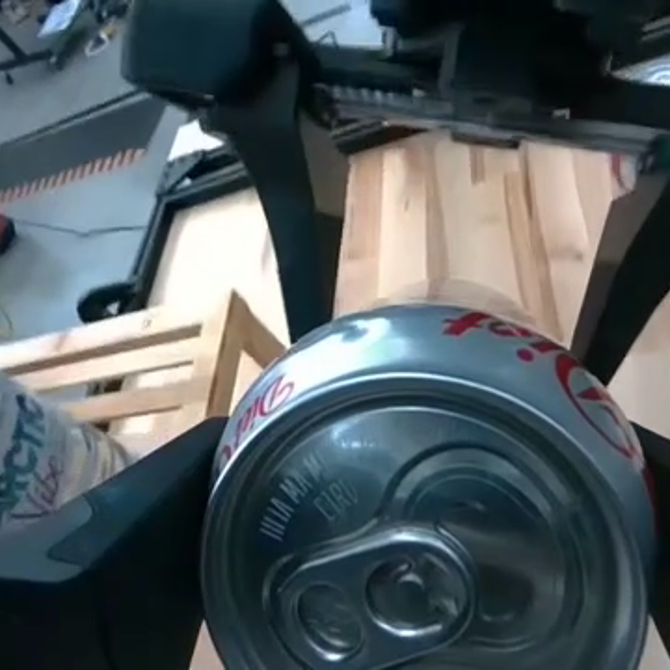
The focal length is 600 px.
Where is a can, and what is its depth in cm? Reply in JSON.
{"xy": [428, 522], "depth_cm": 7.8}
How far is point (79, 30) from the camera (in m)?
3.703
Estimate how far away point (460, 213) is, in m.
0.532
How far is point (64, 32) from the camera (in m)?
3.571
